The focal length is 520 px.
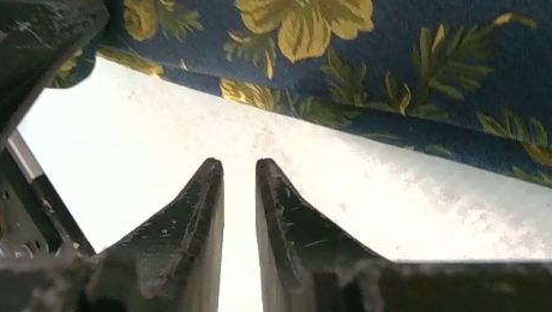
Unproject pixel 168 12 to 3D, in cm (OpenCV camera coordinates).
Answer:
(-3.6, -4.8, 16.7)

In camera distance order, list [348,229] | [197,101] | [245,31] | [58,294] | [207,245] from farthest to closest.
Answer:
[197,101]
[348,229]
[245,31]
[207,245]
[58,294]

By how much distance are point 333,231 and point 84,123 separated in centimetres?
19.7

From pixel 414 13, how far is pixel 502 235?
0.064m

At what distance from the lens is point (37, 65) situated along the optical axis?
0.512 ft

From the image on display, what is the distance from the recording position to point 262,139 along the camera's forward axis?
0.182 metres

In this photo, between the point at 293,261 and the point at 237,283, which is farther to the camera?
the point at 237,283

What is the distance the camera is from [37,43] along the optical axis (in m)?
0.152

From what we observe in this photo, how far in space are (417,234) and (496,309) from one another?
0.126 m

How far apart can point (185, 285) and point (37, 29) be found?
0.115 meters

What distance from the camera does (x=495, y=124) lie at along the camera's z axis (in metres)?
0.116

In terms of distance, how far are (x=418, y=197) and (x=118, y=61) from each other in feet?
0.433

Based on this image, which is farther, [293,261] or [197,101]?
[197,101]

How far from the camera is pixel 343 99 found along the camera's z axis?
0.452 ft

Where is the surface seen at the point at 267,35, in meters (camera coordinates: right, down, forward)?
(-0.003, -0.034, 0.144)

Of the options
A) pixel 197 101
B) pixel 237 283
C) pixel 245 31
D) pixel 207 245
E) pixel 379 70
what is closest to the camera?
pixel 207 245

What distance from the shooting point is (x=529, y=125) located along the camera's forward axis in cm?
11.1

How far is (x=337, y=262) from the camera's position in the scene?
3.10 inches

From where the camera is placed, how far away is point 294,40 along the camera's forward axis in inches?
5.49

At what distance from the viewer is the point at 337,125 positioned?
0.150 meters

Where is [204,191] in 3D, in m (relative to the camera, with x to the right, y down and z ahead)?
(-0.016, 0.008, 0.115)

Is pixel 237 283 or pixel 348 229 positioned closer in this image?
pixel 348 229

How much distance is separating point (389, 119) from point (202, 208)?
59 mm
